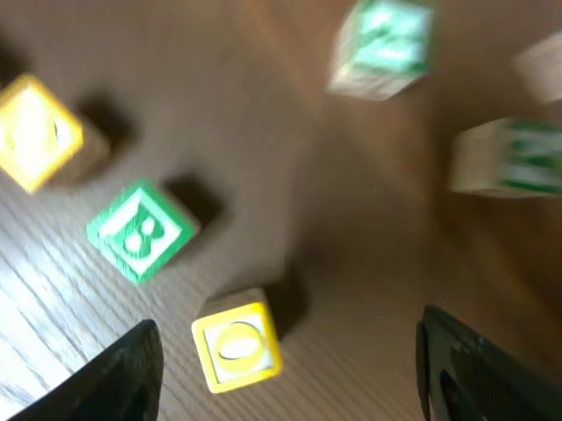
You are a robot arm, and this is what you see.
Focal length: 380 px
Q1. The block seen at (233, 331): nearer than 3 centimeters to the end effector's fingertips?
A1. No

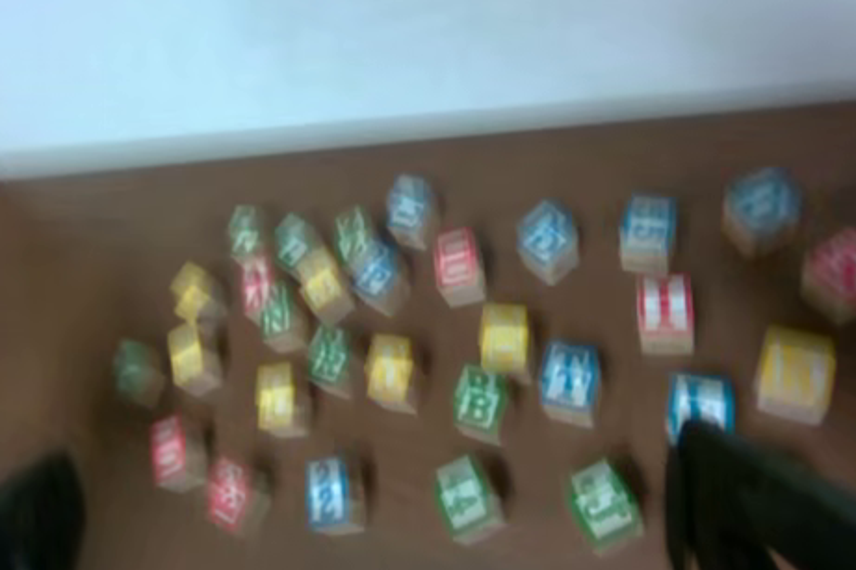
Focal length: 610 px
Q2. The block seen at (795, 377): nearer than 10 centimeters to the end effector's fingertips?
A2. No

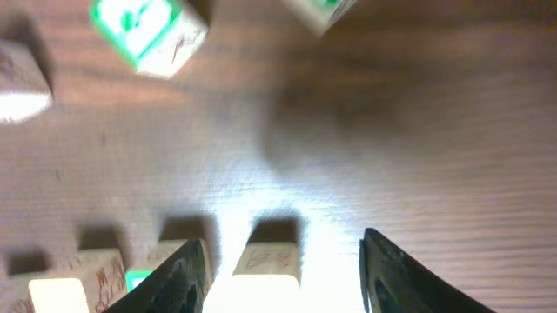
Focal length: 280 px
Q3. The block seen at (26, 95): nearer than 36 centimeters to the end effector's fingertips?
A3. Yes

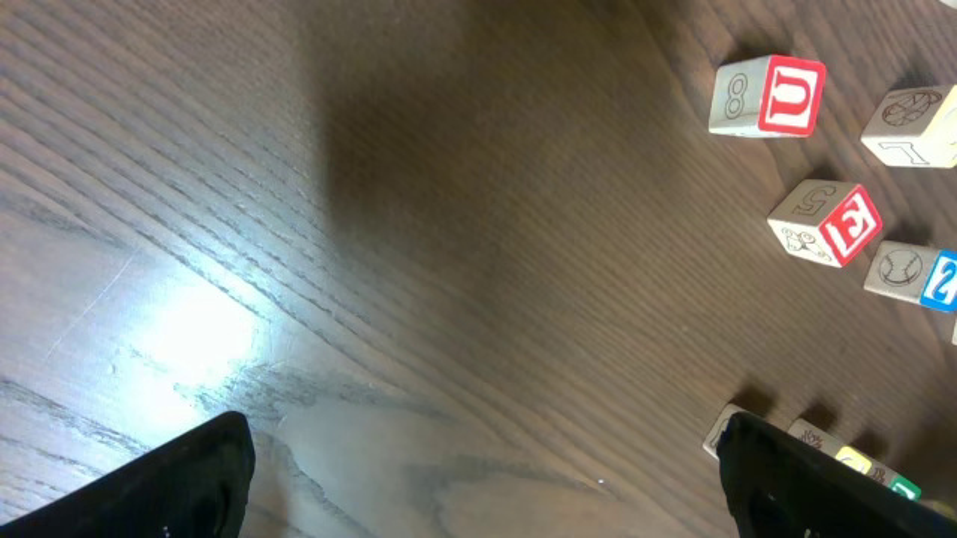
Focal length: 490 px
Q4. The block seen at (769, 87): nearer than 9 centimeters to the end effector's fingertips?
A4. No

